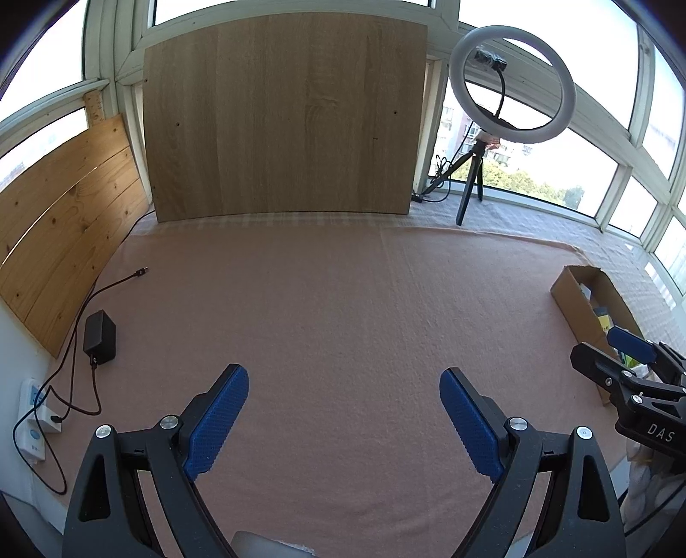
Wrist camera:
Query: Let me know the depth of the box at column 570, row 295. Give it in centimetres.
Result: 34.0 cm
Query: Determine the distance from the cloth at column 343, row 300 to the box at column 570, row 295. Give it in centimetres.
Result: 40.2 cm
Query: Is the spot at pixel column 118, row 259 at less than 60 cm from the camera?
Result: Yes
